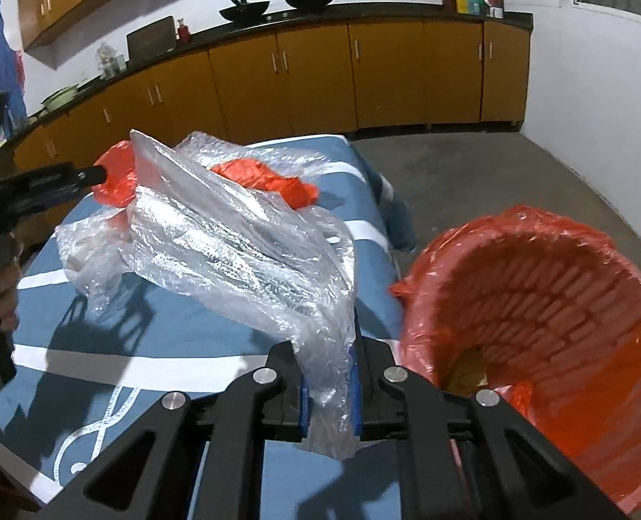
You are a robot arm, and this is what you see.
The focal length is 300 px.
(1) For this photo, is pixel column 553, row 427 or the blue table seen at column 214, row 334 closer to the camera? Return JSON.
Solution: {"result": "blue table seen at column 214, row 334"}
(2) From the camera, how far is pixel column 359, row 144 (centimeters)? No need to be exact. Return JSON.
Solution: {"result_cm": 164}
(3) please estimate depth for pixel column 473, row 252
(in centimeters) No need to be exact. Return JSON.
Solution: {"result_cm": 23}
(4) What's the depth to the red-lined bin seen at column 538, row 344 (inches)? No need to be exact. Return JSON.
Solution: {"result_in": 12}
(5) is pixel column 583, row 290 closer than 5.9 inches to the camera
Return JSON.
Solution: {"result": false}
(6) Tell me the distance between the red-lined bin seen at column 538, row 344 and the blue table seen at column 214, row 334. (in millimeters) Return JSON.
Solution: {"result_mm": 374}
